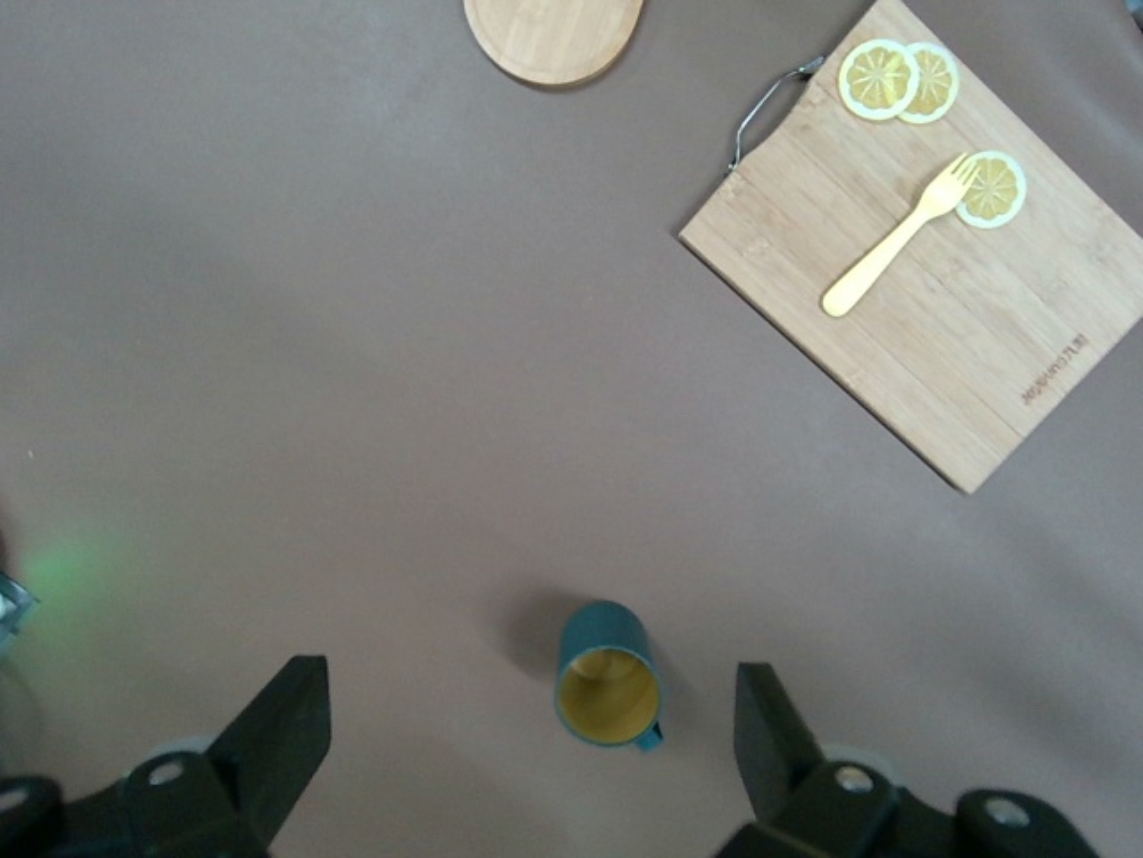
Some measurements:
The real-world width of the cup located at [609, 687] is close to 8.4 cm.
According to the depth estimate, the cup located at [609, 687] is 57.5 cm from the camera.
